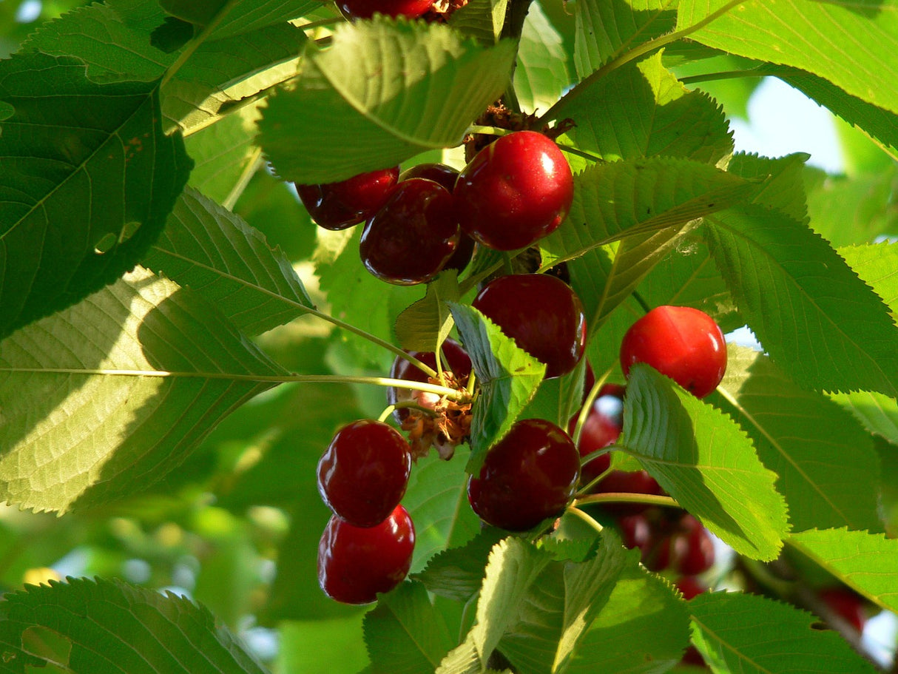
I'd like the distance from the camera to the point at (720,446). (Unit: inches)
Around 10.9 inches
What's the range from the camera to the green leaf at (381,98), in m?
Around 0.239 meters
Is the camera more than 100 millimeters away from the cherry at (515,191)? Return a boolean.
True
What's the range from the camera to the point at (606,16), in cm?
Around 31.0 centimeters
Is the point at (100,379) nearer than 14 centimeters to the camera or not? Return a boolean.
False
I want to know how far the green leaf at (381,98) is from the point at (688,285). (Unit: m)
Around 0.151 meters
